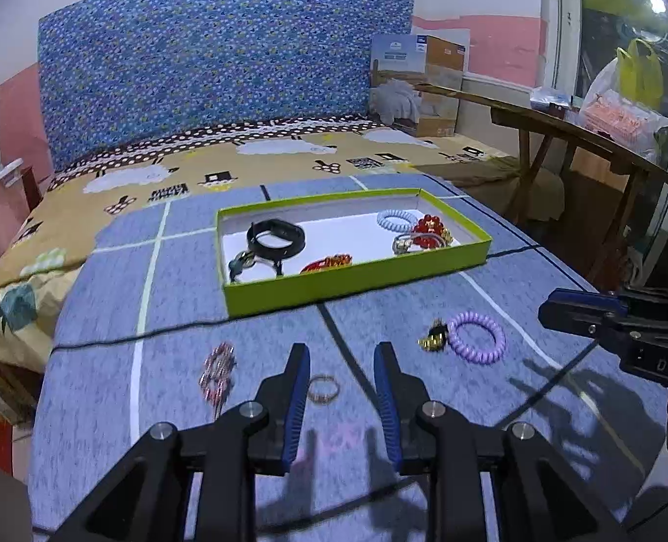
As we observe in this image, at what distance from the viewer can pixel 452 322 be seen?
0.235 meters

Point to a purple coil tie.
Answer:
(476,337)

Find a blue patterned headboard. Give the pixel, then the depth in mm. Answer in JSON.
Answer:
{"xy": [222, 60], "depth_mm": 1051}

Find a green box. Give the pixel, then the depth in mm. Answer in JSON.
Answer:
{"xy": [345, 285], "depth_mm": 255}

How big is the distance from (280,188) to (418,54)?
112.1cm

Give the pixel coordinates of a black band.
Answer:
(276, 236)

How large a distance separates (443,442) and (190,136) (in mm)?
1402

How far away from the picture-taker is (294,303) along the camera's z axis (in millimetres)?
247

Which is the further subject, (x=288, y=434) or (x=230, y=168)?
(x=230, y=168)

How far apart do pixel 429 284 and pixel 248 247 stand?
0.637ft

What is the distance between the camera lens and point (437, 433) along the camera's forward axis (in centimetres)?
6.7

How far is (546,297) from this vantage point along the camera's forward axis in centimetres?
27.0

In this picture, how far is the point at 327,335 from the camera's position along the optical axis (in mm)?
225

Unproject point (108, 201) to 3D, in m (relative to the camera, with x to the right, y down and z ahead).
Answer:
(-0.577, -0.178, 0.600)

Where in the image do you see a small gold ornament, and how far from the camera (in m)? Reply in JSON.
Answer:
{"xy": [432, 335], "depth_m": 0.219}

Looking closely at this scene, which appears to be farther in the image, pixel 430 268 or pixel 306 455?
pixel 430 268

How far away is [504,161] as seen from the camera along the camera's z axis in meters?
0.971

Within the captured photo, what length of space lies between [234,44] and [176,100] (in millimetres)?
365

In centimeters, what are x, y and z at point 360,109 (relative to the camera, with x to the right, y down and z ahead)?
(14.3, -89.9, 150.5)

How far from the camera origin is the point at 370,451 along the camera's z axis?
150 mm

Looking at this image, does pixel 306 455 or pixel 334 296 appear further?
pixel 334 296

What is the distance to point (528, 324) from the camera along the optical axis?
0.781 feet

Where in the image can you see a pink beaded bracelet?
[218,371]
